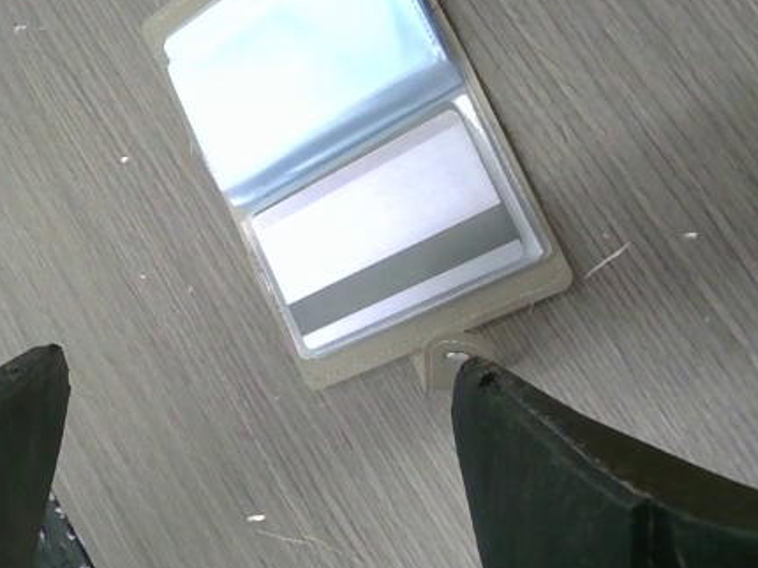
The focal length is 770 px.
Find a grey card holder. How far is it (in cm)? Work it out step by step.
Location: (365, 171)
Edges: (219, 190), (471, 67)
Span in pixels = √((471 − 219)² + (190 − 67)²) = 280 px
Actual span ≈ 9.9 cm
Depth = focal length × actual span ÷ span in pixels = 770 × 9.9 ÷ 280 = 27.2 cm
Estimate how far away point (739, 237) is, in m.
0.226
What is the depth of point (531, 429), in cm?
10.6
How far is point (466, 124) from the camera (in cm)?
24.9
